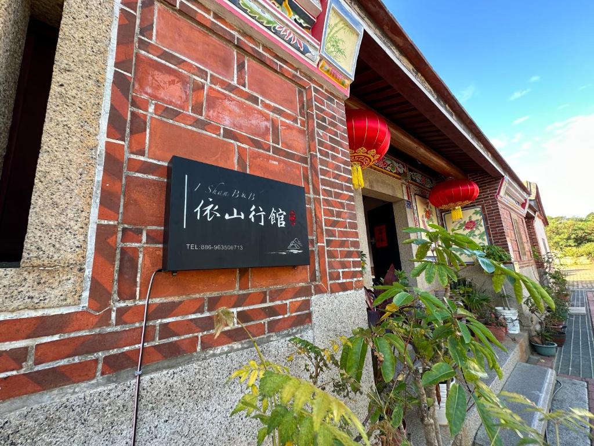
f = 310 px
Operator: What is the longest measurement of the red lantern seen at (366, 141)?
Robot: ~0.71 m
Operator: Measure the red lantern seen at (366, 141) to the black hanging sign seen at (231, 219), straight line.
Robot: ~1.72 m
